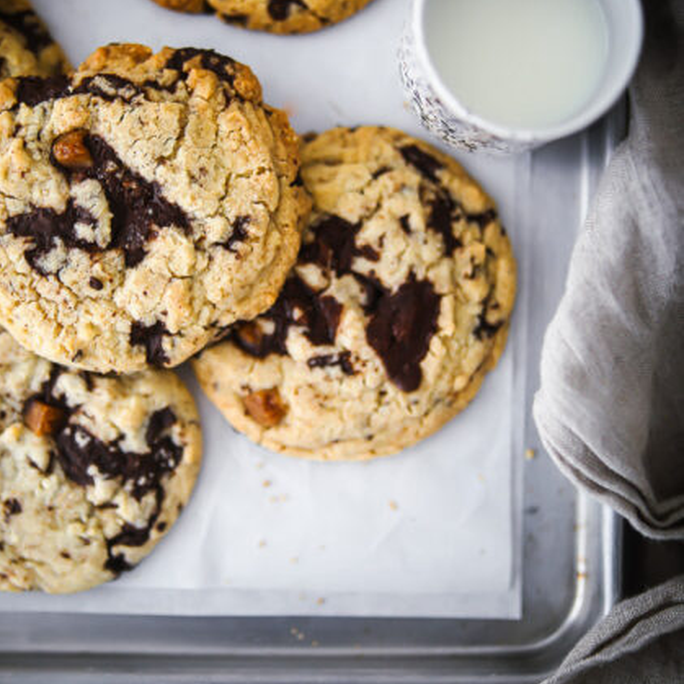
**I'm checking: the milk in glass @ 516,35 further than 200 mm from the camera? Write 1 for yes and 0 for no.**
1

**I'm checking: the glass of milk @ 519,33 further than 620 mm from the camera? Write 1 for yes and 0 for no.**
0

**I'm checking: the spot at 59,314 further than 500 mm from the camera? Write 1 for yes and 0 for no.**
0

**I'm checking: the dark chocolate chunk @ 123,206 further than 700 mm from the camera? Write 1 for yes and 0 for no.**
0

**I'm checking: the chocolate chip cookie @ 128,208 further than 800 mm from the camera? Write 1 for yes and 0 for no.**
0

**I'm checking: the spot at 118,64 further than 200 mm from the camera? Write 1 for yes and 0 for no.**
1

